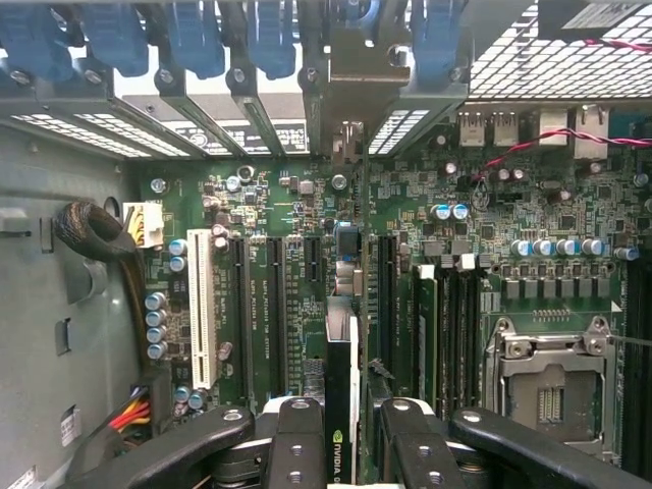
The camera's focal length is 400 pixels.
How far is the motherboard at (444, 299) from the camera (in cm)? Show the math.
Actual span ~ 27.1 cm
Opposite edges: (146, 321), (626, 287)
Span in the image = sqrt((626 - 146)**2 + (321 - 287)**2) = 481 px
Distance = focal length * actual span / span in the image = 400 * 27.1 / 481 = 22.5 cm
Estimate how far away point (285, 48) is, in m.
0.102
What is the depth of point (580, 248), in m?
0.226
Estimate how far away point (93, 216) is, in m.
0.173
